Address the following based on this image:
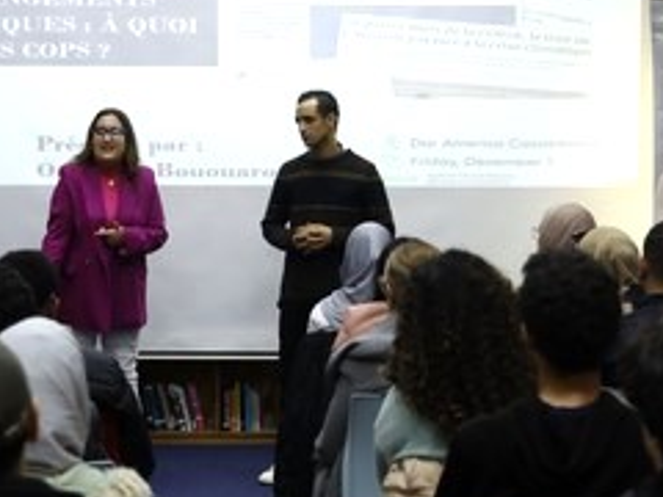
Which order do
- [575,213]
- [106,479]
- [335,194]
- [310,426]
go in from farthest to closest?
[335,194] → [575,213] → [310,426] → [106,479]

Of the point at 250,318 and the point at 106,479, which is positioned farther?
the point at 250,318

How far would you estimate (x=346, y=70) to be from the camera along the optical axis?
843 centimetres

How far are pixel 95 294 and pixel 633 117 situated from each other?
2.78 metres

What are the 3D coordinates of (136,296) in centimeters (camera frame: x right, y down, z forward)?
(-84, 21, 765)

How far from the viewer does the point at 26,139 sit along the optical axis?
8316mm

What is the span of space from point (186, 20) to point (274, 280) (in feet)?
4.21

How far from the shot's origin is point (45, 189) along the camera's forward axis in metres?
8.34

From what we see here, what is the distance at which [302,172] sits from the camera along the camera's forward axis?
7.41m

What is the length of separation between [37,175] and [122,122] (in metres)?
1.10

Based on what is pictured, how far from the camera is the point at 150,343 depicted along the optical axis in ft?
27.7

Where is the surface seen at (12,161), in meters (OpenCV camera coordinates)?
(-1.49, -0.41, 8.32)

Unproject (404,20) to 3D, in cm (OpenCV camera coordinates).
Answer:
(34, -107, 846)

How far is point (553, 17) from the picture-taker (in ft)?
28.0

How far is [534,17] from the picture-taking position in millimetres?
8526

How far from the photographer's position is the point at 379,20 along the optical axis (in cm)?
845

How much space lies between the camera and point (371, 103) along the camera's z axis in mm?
8456

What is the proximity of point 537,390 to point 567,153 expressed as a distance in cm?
509

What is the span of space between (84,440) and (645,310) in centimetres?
160

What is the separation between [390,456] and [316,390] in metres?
1.60

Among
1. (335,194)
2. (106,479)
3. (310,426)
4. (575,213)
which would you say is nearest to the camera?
(106,479)

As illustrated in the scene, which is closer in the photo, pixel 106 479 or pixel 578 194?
pixel 106 479

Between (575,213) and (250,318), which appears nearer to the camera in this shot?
(575,213)
